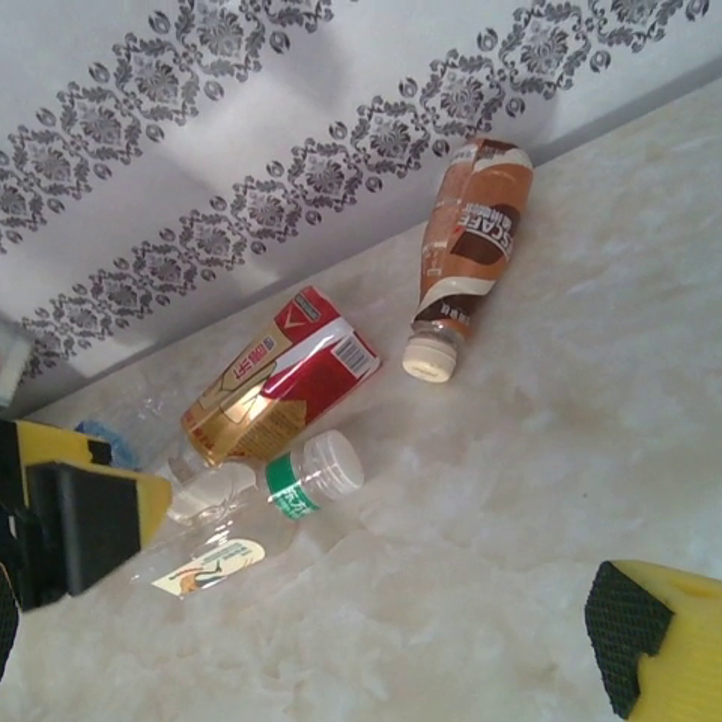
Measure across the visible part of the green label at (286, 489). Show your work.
Real span ≈ 3.7 cm
Edge pixels: (271, 462), (301, 516)
Span in pixels = √((301 − 271)² + (516 − 462)²) = 62 px
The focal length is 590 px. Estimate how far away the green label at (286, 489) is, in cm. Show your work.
Distance from the camera = focal length × real span / span in pixels = 590 × 3.7 / 62 = 35.2 cm
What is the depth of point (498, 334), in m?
0.380
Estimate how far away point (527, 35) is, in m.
0.394
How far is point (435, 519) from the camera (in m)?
0.335
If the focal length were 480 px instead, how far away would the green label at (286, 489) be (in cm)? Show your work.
Distance from the camera = focal length × real span / span in pixels = 480 × 3.7 / 62 = 28.6 cm
